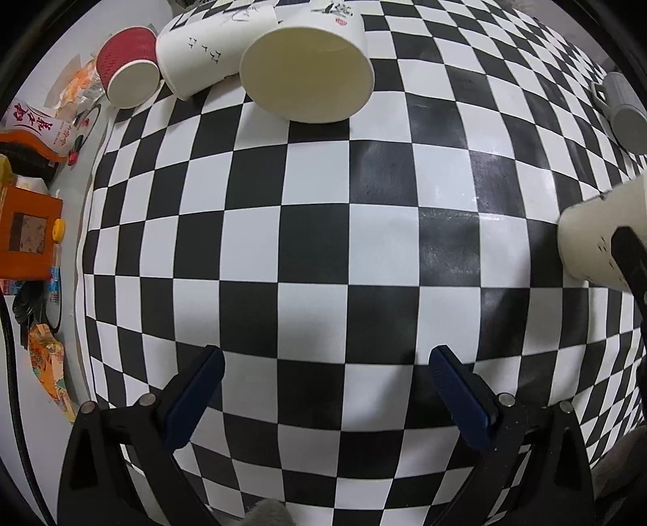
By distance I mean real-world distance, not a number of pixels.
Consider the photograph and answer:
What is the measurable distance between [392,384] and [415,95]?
210 mm

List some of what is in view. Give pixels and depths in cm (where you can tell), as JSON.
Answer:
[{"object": "orange box", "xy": [28, 238]}, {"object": "checkered cloth", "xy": [315, 242], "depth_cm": 15.1}]

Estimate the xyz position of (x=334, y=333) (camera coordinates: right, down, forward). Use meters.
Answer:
(0.006, 0.036, 0.147)

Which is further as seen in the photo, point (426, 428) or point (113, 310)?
point (113, 310)

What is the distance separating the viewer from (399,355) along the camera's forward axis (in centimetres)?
14.1

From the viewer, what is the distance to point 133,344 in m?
0.170

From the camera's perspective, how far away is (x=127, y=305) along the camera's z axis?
0.563 feet

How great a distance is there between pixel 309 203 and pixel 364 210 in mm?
35

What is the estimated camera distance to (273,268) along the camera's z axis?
15.4 cm

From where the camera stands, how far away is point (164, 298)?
0.165 m

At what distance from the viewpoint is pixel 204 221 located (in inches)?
6.39

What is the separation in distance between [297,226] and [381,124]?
0.310 feet

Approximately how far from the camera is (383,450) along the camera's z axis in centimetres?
13.9

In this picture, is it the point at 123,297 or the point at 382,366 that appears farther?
the point at 123,297

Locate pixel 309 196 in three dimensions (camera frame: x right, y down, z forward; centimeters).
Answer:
(-0.9, -4.9, 15.3)

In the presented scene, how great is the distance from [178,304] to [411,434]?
0.193 metres

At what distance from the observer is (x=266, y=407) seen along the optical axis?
15.1 cm
